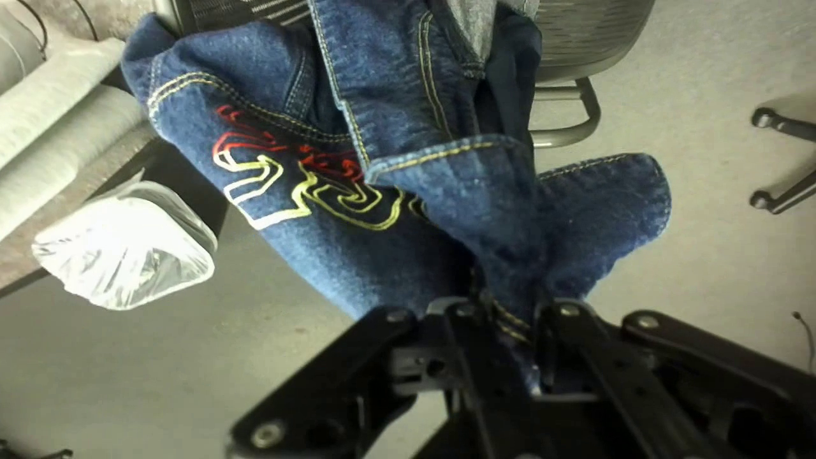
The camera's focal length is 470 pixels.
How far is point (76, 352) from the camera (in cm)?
223.5
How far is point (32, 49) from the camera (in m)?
1.217
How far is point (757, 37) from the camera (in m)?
1.298
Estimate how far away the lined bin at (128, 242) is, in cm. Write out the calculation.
Physical span ~ 27.9 cm
Edges: (94, 198), (159, 298)
Apparent span = sqrt((159 - 94)**2 + (298 - 198)**2) = 119 px
Depth = focal length * physical span / apparent span = 470 * 27.9 / 119 = 110.2 cm
